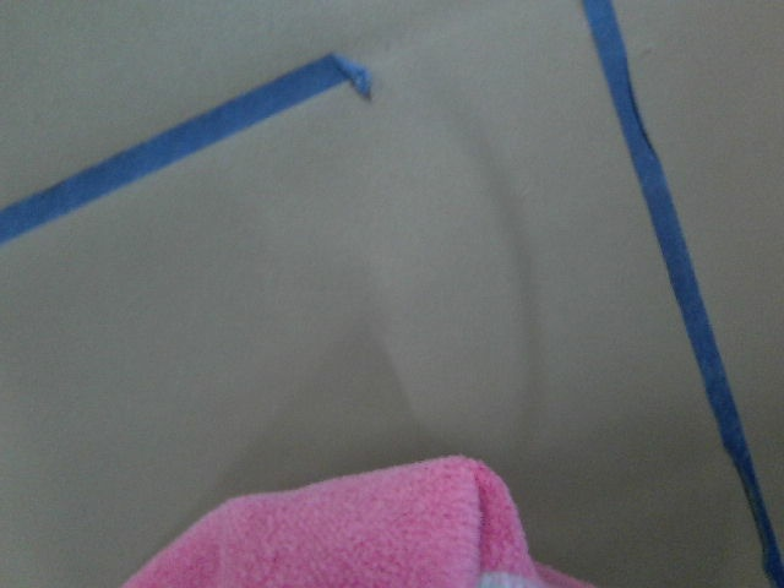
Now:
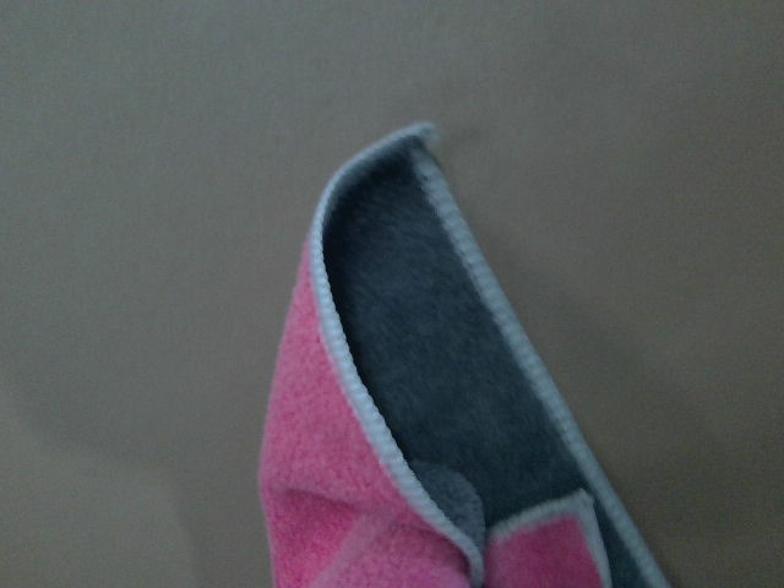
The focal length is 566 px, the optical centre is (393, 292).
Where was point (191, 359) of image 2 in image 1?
out of view
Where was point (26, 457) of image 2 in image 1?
out of view
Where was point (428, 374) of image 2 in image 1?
out of view
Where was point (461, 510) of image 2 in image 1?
out of view
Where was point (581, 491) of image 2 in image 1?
out of view
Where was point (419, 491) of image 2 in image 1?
out of view
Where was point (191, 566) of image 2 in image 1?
out of view
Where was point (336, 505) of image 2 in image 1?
out of view
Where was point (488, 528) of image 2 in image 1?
out of view
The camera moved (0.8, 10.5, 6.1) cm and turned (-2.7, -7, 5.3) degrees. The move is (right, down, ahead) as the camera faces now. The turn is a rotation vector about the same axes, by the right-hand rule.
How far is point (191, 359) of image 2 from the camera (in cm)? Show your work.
Match in image 1: out of view, so can't triangulate
Depth ≈ 17.3 cm
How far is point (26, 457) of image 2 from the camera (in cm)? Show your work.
Match in image 1: out of view, so can't triangulate
Depth ≈ 18.0 cm
